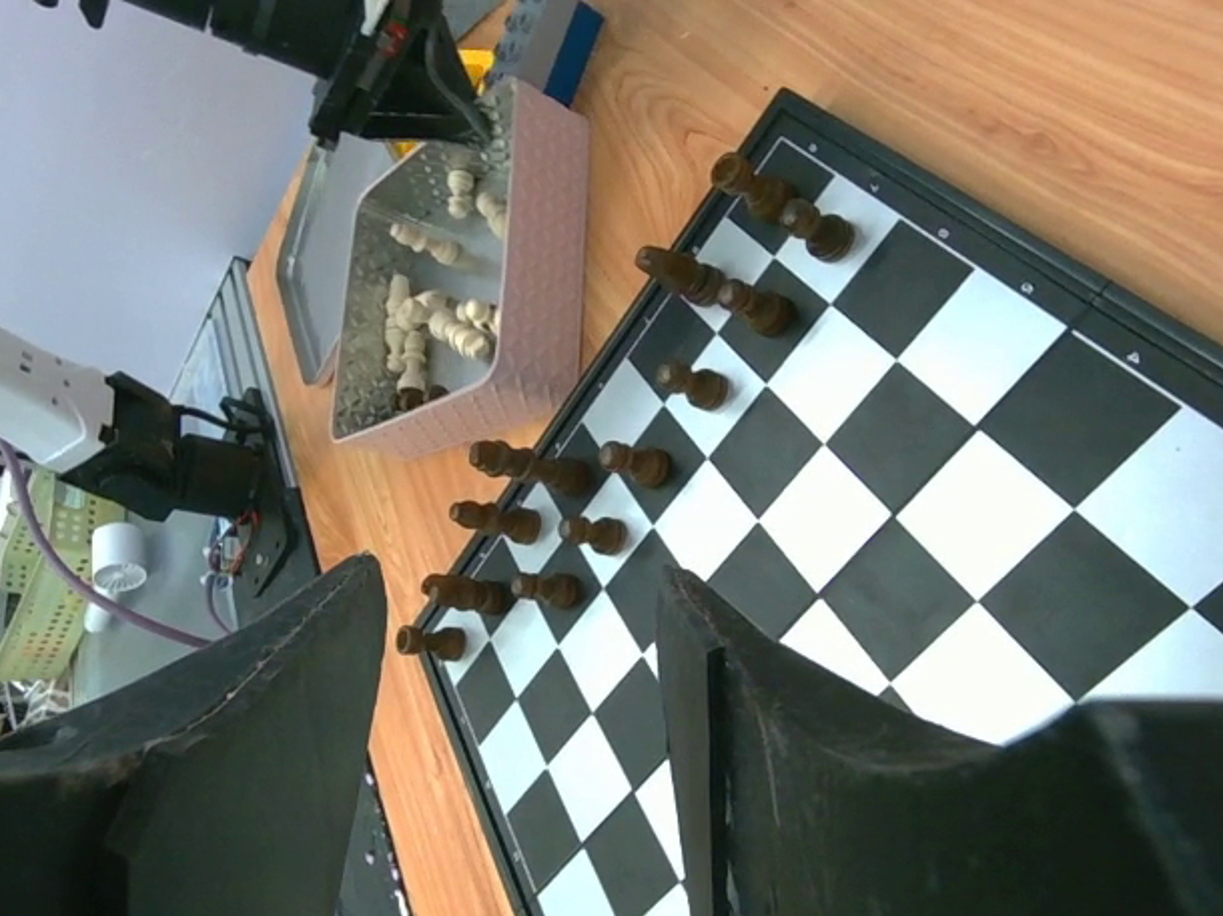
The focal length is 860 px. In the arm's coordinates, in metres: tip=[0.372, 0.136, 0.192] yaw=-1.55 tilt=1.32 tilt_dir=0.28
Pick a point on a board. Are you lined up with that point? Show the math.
Board: at (1005, 496)
Where the gripper would land if it went straight down: (920, 658)
Error right in the image ≈ 0.032 m
Error up in the image ≈ 0.041 m
Image right, in the arm's axes = (cos(yaw), sin(yaw)) = (cos(-1.55), sin(-1.55)) = (0.021, -1.000)
Image up, in the arm's axes = (-sin(yaw), cos(yaw)) = (1.000, 0.021)
Move = error right × image right + error up × image up = 0.032 × (0.021, -1.000) + 0.041 × (1.000, 0.021) = (0.042, -0.031) m
New position = tip + move = (0.372, 0.136) + (0.042, -0.031) = (0.414, 0.105) m
Distance to move = √(0.042² + (-0.031)²) = 0.052 m
Lined up (within 0.02 m)? 0.052 ≥ 0.02, so no
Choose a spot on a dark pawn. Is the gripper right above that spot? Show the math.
Dark pawn: at (704, 385)
Where the gripper would land if it went straight down: (920, 658)
Error right in the image ≈ -0.066 m
Error up in the image ≈ 0.108 m
Image right, in the arm's axes = (cos(yaw), sin(yaw)) = (cos(-1.55), sin(-1.55)) = (0.021, -1.000)
Image up, in the arm's axes = (-sin(yaw), cos(yaw)) = (1.000, 0.021)
Move = error right × image right + error up × image up = -0.066 × (0.021, -1.000) + 0.108 × (1.000, 0.021) = (0.107, 0.068) m
New position = tip + move = (0.372, 0.136) + (0.107, 0.068) = (0.479, 0.204) m
Distance to move = √(0.107² + 0.068²) = 0.127 m
Lined up (within 0.02 m)? 0.127 ≥ 0.02, so no
